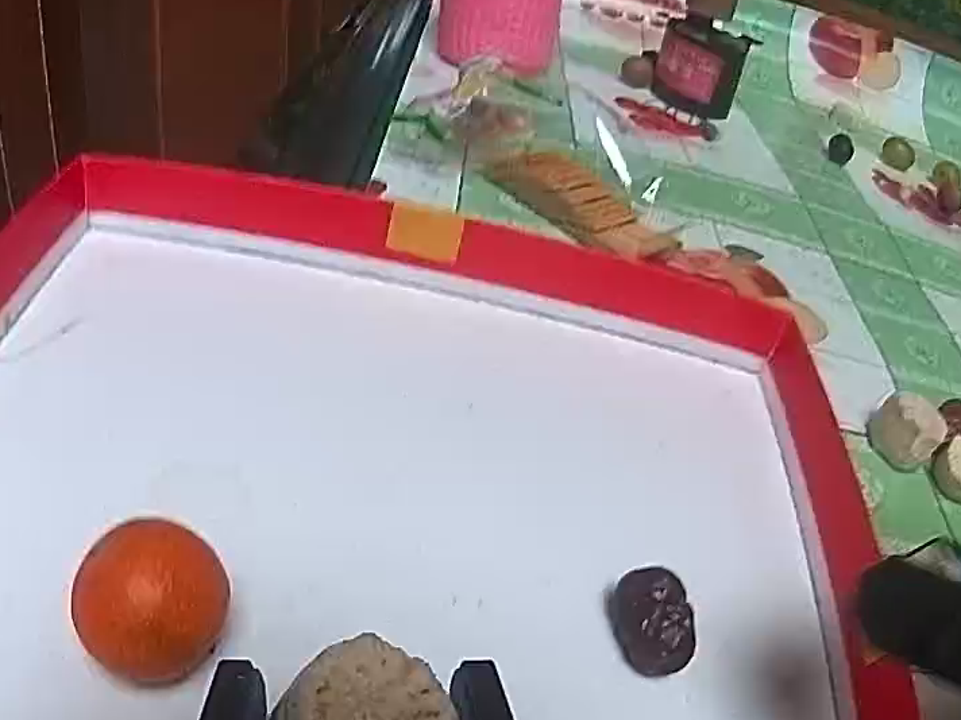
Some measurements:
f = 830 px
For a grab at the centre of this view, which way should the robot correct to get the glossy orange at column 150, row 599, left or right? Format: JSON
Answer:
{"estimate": "left"}
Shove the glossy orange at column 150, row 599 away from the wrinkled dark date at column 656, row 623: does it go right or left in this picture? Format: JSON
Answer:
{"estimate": "left"}
